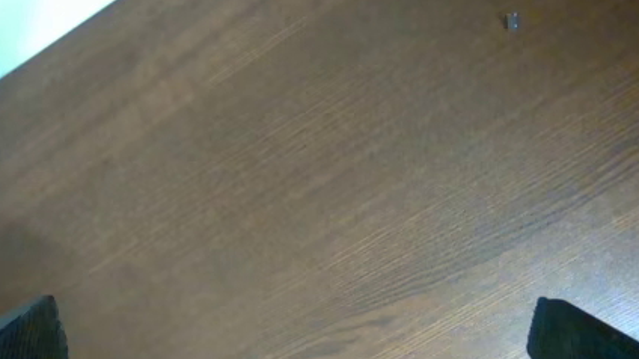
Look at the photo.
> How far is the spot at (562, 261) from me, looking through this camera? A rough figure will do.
420 mm
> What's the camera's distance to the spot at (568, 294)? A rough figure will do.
417 mm
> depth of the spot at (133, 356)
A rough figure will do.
469 mm
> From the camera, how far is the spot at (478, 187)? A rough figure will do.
435 mm
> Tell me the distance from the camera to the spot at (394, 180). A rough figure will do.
447 mm
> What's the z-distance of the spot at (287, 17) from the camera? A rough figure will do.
476 mm
